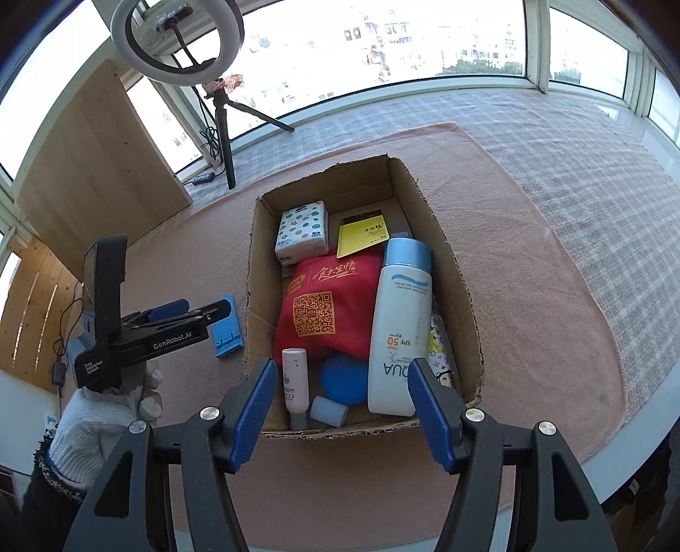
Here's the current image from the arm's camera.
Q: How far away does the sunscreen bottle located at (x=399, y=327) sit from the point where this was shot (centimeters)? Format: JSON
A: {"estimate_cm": 18.6}
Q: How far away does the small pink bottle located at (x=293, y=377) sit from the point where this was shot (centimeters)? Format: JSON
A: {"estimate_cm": 19.9}
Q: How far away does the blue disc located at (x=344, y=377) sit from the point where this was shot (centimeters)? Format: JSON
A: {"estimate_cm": 20.4}
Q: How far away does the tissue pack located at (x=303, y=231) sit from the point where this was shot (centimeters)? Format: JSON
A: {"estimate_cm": 26.1}
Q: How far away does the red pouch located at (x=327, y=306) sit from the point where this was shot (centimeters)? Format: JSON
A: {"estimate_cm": 20.8}
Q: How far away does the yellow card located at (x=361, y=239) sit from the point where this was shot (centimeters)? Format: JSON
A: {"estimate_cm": 24.1}
